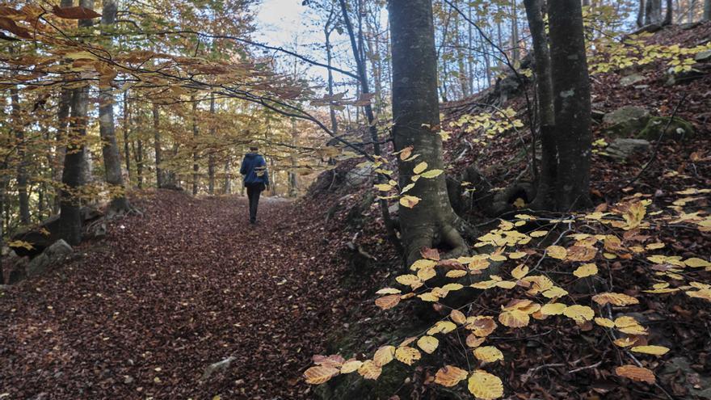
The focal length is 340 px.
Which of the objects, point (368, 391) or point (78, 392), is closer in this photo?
point (368, 391)

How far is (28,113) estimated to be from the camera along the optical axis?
253 inches

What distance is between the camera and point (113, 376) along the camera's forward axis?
3904 millimetres

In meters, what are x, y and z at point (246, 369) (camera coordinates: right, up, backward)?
(-1.17, -1.82, -3.61)

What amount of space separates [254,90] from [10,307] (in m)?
6.46

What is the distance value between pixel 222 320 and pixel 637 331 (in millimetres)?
4616

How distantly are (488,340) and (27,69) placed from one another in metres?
3.22

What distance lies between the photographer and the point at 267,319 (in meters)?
4.49

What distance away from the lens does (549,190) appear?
3.23 m

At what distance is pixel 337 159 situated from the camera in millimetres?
2832

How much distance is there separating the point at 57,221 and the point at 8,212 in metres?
7.49

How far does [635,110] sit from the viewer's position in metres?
4.46

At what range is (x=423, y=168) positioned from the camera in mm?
2088

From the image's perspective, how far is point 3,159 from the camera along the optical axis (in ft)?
21.0

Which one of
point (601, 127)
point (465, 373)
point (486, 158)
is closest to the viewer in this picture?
point (465, 373)

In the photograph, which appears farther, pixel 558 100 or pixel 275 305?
pixel 275 305

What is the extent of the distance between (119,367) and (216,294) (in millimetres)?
1572

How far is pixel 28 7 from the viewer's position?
1311 millimetres

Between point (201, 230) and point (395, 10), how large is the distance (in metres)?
7.64

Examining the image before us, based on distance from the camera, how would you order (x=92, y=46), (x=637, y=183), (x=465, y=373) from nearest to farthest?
(x=465, y=373) → (x=92, y=46) → (x=637, y=183)

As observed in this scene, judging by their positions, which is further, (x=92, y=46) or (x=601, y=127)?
(x=601, y=127)

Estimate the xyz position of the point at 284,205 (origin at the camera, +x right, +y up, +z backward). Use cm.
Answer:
(-288, -23, -1377)

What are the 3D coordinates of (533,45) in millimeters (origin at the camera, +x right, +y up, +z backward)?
(1878, 1627, -3559)
